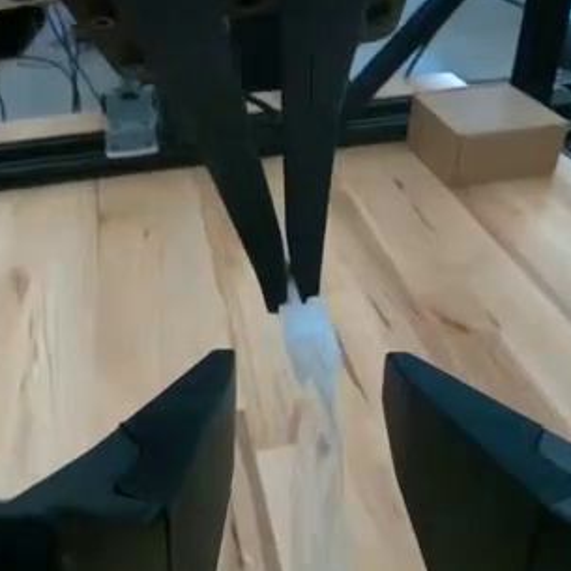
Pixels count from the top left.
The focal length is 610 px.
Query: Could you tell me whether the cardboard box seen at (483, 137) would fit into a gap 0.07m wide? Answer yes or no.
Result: No.
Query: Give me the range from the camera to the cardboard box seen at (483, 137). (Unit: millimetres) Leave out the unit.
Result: 524
